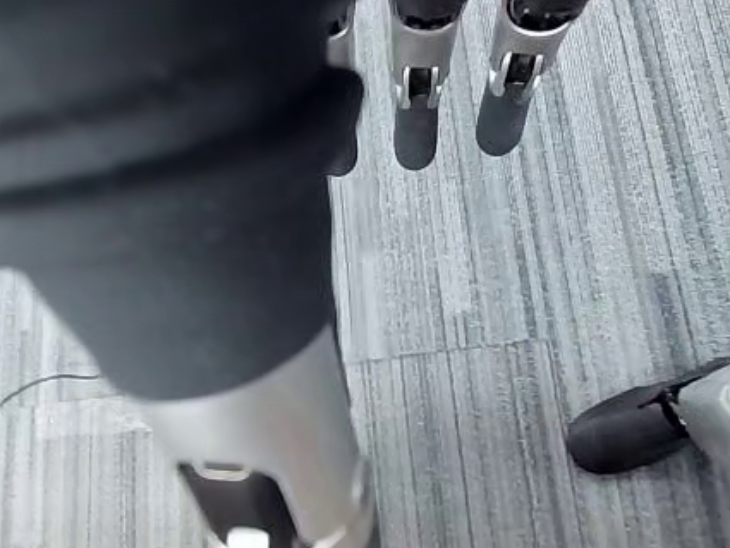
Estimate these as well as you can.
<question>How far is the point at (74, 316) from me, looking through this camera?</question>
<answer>3.1 inches.</answer>
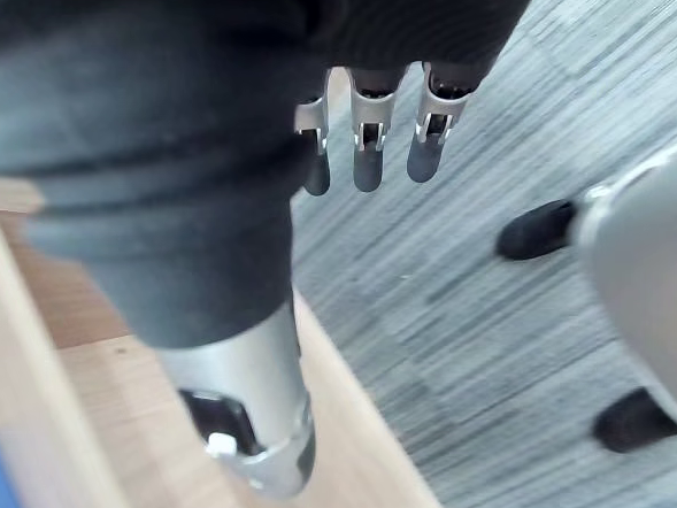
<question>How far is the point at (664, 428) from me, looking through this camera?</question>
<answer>17.8 inches.</answer>
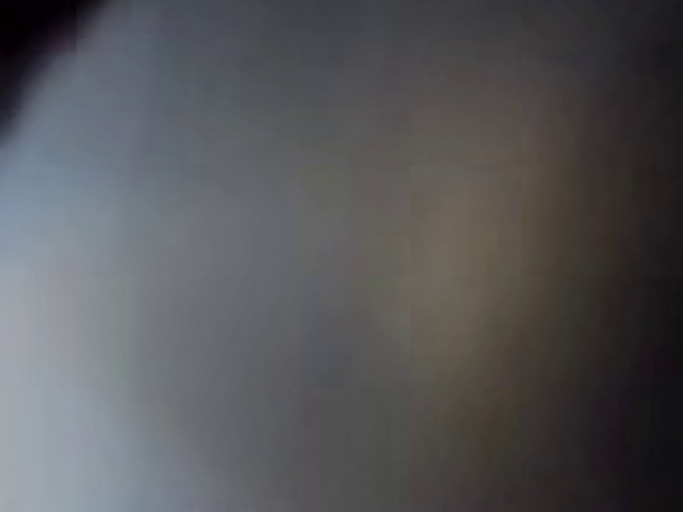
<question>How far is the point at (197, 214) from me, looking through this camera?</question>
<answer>3.7 inches.</answer>
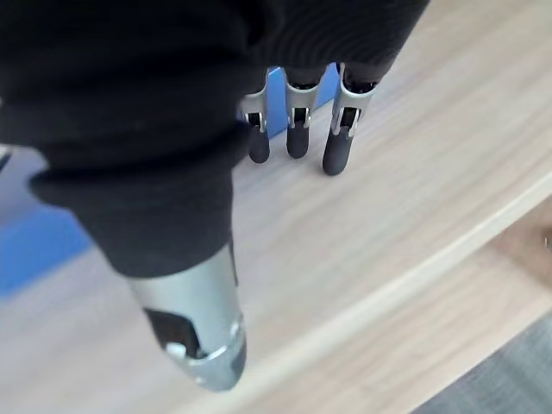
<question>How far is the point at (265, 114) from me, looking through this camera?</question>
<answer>5.7 inches.</answer>
